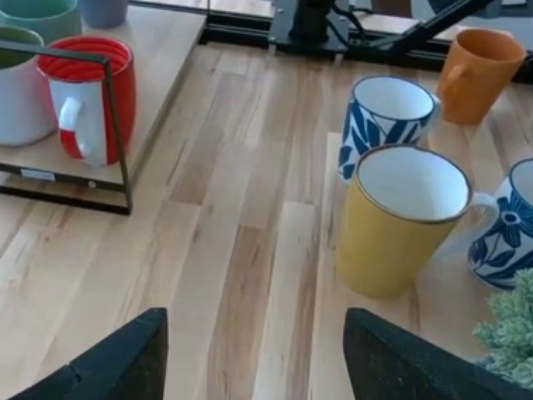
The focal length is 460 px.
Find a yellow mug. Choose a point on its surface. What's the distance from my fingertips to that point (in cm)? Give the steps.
Where the fingertips would meet: at (263, 329), depth: about 11.0 cm
Yellow mug: at (409, 195), depth: about 40.5 cm
Forward = object depth - fingertip depth = 40.5 - 11.0 = 29.5 cm
Right of the fingertips: about 15.8 cm
Down from the fingertips: about -6.8 cm
Distance = sqrt(forward^2 + right^2 + down^2) = sqrt(29.5^2 + 15.8^2 + (-6.8)^2) = 34.1 cm
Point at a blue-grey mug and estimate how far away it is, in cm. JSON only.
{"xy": [394, 107], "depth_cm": 49.2}
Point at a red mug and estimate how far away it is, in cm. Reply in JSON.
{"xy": [79, 90], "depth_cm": 38.4}
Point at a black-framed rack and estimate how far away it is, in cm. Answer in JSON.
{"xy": [110, 180], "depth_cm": 46.2}
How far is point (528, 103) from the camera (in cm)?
67.7
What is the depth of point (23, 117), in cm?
46.0
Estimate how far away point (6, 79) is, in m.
0.425
